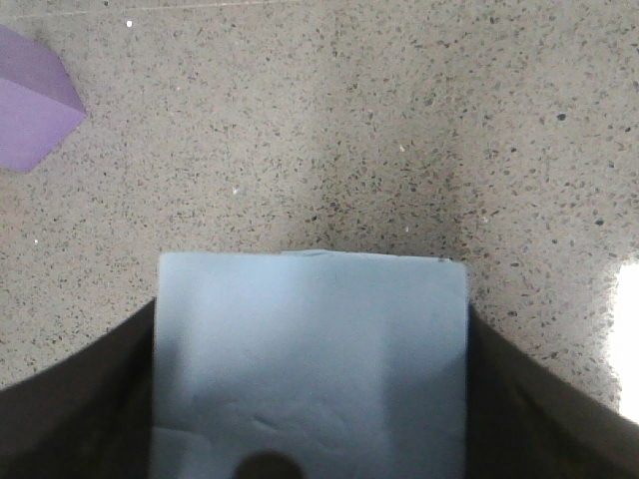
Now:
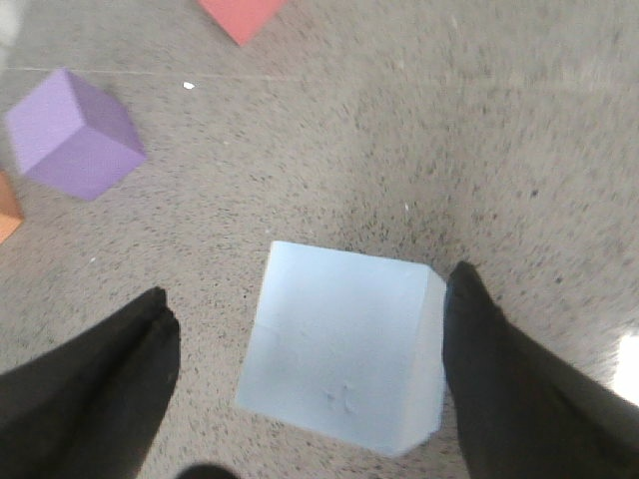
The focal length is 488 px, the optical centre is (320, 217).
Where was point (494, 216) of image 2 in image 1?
[512, 149]
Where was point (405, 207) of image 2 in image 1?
[400, 148]
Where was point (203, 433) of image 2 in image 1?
hidden
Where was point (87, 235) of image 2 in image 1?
[27, 211]
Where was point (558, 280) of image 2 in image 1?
[599, 223]
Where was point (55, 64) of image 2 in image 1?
out of view
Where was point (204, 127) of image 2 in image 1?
[151, 72]
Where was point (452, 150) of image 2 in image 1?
[455, 72]
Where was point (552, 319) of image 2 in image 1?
[593, 273]
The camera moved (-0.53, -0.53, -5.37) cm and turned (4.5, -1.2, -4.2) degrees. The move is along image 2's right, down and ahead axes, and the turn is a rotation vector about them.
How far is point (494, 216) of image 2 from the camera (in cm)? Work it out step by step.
Match in image 1: (512, 149)
Lens distortion: small
Corrected for the turn = (512, 149) rotated by (-4.5, 1.2, 4.2) degrees = (526, 202)
Shift in x = 526 - 494 = 32 px
Pixels from centre = 526 - 320 = 206 px
Depth = (focal length × move right - pixels from centre × move ahead) / shift = (488 × (-0.53) - 206 × (-5.37)) / 32 = (-258.64 - (-1106.22)) / 32 = 847.58 / 32 = 26.5 cm
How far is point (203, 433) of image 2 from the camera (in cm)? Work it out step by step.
Match in image 1: hidden, so can't triangulate
Estimated depth ≈ 29.5 cm
